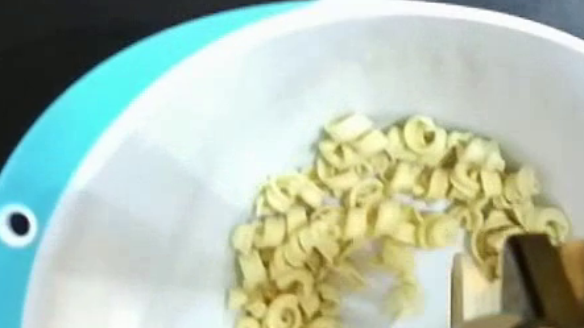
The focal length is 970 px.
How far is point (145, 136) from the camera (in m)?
0.354
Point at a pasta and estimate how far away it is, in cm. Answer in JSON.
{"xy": [406, 186], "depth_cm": 48.9}
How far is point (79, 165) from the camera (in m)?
0.341
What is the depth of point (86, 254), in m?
0.374
